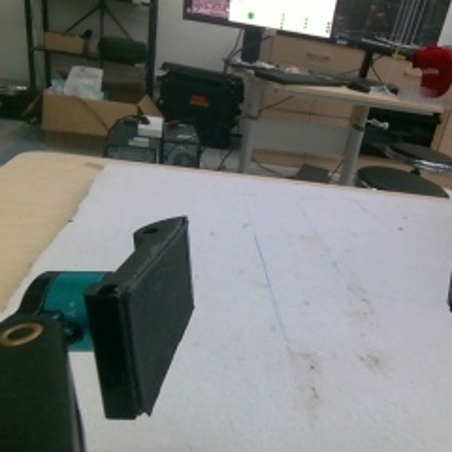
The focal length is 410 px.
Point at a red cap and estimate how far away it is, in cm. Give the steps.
Location: (435, 66)
Edges: (435, 46), (435, 96)
Size in the image = 96 - 46 = 50 px
True size: about 20.1 cm
Distance = focal length * true size / size in the image = 410 * 20.1 / 50 = 164.8 cm
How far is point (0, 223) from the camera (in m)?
0.308
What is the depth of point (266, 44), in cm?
250.7
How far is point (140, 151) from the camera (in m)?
1.448
